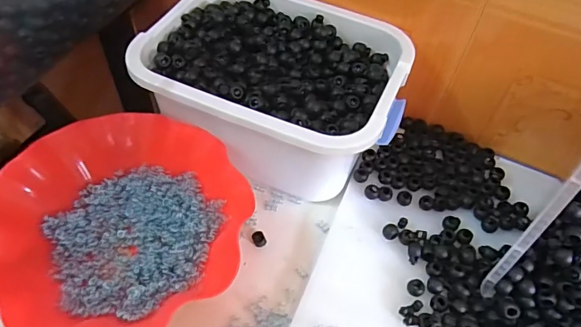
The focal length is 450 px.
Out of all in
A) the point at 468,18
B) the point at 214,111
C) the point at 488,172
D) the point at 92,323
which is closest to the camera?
the point at 92,323

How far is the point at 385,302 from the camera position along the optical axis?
0.41 metres

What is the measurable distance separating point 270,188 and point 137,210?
0.456 ft

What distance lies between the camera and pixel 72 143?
0.44 metres

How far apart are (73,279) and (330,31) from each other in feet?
1.15

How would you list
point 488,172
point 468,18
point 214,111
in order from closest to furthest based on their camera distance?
1. point 214,111
2. point 468,18
3. point 488,172

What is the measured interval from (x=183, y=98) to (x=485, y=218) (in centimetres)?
32.4

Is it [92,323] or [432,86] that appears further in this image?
[432,86]

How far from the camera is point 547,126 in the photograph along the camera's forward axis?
0.50m

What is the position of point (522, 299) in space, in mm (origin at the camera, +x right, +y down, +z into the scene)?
(199, 117, 387)

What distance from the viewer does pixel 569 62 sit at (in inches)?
16.66

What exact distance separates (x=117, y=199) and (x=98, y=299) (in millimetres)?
106

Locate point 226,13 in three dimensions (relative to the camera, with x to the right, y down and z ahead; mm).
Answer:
(-70, -162, 492)

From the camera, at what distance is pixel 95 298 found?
1.258 feet

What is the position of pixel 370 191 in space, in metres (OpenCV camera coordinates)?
(0.083, 0.029, 0.472)

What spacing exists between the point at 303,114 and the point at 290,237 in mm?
126

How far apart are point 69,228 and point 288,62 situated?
270mm

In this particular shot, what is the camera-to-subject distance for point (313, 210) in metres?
0.48

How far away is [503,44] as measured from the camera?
0.45 metres

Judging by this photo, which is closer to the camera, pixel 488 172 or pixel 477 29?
pixel 477 29

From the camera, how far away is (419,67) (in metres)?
0.51

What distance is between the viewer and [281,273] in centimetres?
42.7

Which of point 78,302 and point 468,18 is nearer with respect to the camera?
point 78,302
